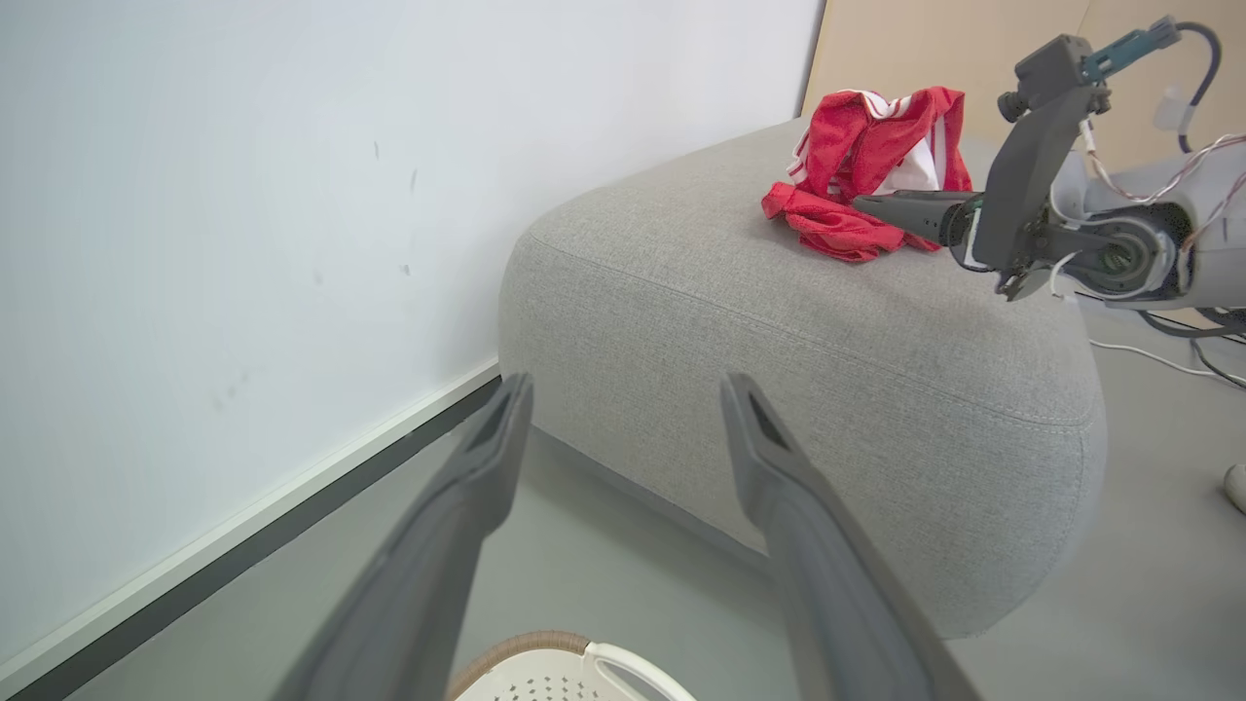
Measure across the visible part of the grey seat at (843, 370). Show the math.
Real size ≈ 49.9 cm
Opposite edges: (557, 208), (1090, 511)
Apparent size = √((1090 − 557)² + (511 − 208)²) = 613 px
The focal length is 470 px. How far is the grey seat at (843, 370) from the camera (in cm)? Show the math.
Distance from the camera = focal length × real size / apparent size = 470 × 49.9 / 613 = 38.3 cm
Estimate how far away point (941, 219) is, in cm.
28.9
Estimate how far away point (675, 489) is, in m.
0.450
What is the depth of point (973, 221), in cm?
27.3
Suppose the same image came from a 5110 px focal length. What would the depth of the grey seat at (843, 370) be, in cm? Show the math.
Distance from the camera = focal length × real size / apparent size = 5110 × 49.9 / 613 = 416.0 cm
